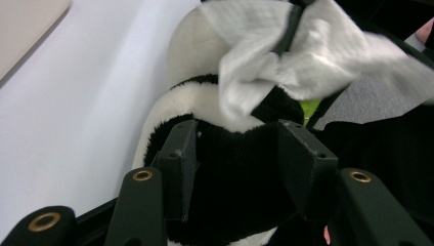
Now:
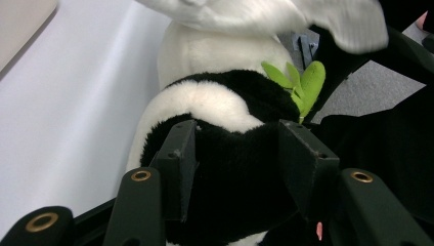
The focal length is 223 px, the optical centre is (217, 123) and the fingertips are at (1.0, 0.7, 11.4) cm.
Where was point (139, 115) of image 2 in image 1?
[145, 116]
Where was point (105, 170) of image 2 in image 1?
[109, 169]
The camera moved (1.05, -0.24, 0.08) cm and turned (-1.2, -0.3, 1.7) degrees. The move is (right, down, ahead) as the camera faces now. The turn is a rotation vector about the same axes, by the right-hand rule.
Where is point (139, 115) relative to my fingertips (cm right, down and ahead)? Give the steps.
Match in image 1: (145, 116)
Lens distortion: small
Corrected for the turn = (145, 116) rotated by (1.2, 0.3, -1.7) degrees = (146, 113)
Disparity in x = 146 - 139 = 7 px, too small to triangulate
Depth: about 24.9 cm
Right of the camera = (x - centre x) * depth / focal length = (139 - 217) * 24.9 / 223 = -8.7 cm
Down from the camera = (y - centre y) * depth / focal length = (115 - 123) * 24.9 / 223 = -0.9 cm
Offset = (right, down, depth) - fingertips = (-8.7, -0.9, 24.9) - (1.0, 0.7, 11.4) = (-9.7, -1.6, 13.5) cm
If I closed now, would that point be between the fingertips? no
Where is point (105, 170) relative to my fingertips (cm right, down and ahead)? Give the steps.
Match in image 1: (109, 169)
Lens distortion: small
Corrected for the turn = (109, 169) rotated by (1.2, 0.3, -1.7) degrees = (112, 167)
Disparity in x = 112 - 105 = 7 px, too small to triangulate
Depth: about 21.5 cm
Right of the camera = (x - centre x) * depth / focal length = (105 - 217) * 21.5 / 223 = -10.8 cm
Down from the camera = (y - centre y) * depth / focal length = (170 - 123) * 21.5 / 223 = 4.5 cm
Offset = (right, down, depth) - fingertips = (-10.8, 4.5, 21.5) - (1.0, 0.7, 11.4) = (-11.8, 3.8, 10.1) cm
If I closed now, would that point be between the fingertips? no
